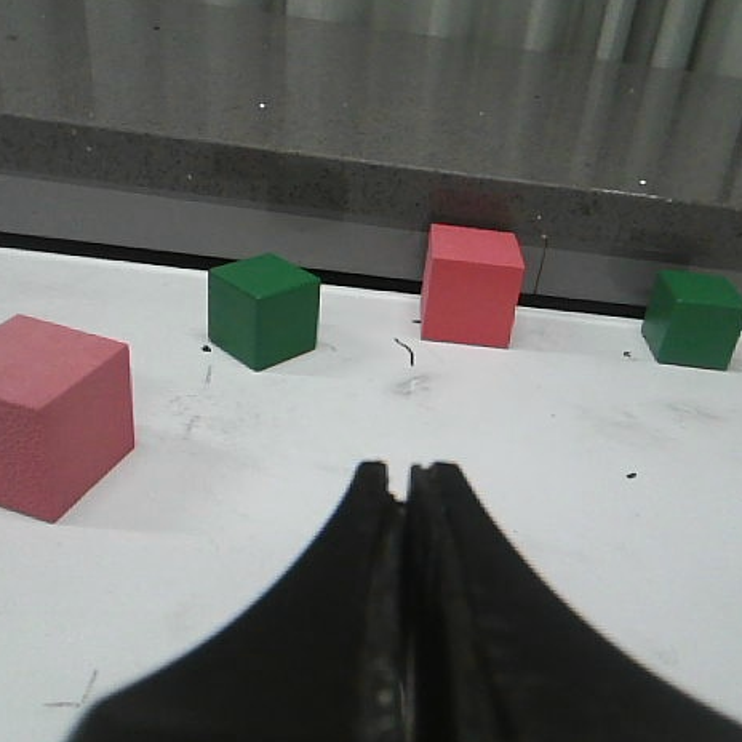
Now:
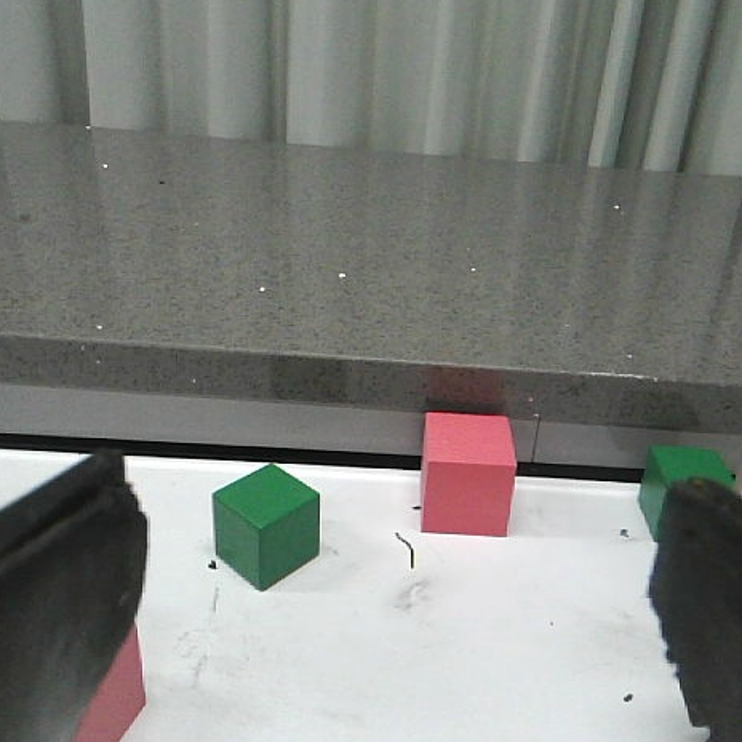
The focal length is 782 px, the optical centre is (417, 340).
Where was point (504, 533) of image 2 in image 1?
[506, 345]
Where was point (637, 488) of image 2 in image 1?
[639, 322]
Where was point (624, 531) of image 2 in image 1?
[627, 353]
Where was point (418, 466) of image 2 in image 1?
[418, 288]
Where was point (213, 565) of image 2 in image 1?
[206, 348]
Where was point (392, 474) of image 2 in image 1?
[392, 295]
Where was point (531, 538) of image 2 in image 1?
[533, 351]
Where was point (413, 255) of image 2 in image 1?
[419, 99]
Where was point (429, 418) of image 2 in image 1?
[434, 229]
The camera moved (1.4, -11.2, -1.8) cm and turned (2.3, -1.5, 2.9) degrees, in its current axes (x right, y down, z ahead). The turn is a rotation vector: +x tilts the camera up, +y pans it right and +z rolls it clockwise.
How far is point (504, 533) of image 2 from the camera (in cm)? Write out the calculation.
Same point in image 1: (506, 345)
Lens distortion: small
Corrected for the turn = (506, 345) rotated by (-2.3, 1.5, -2.9) degrees = (528, 371)
Disparity in y = 371 - 533 = -162 px
Pixels from centre = 371 - 340 = 31 px
Depth = (focal length * move down - pixels from centre * move ahead) / disparity = (782 * (-11.2) - 31 * (-1.8)) / (-162) = (-8758.4 - (-55.8)) / (-162) = -8702.6 / (-162) = 53.7 cm
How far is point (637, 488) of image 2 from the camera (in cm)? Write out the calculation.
Same point in image 1: (639, 322)
Lens distortion: small
Corrected for the turn = (639, 322) rotated by (-2.3, 1.5, -2.9) degrees = (661, 342)
Disparity in y = 342 - 488 = -146 px
Pixels from centre = 342 - 340 = 2 px
Depth = (focal length * move down - pixels from centre * move ahead) / disparity = (782 * (-11.2) - 2 * (-1.8)) / (-146) = (-8758.4 - (-3.6)) / (-146) = -8754.8 / (-146) = 60.0 cm
